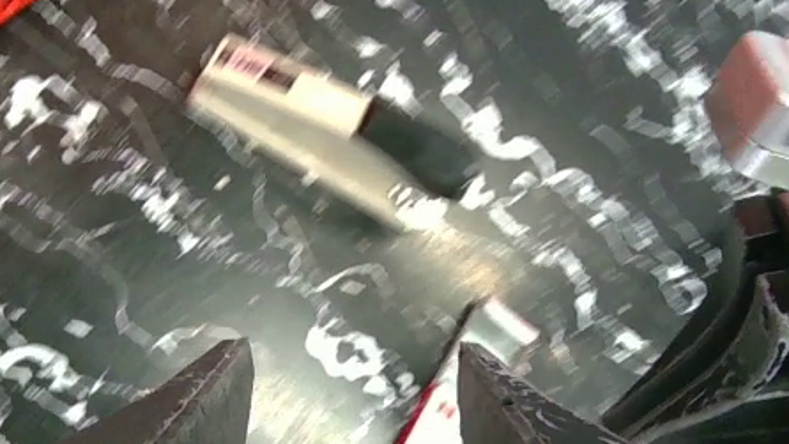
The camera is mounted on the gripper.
Q: From the wrist camera, does the stapler at pixel 322,131 show up left or right of the gripper?
A: Left.
Q: What's the approach distance from the fingertips to the stapler at pixel 322,131? Roughly is fine.
A: Approx. 19 centimeters.
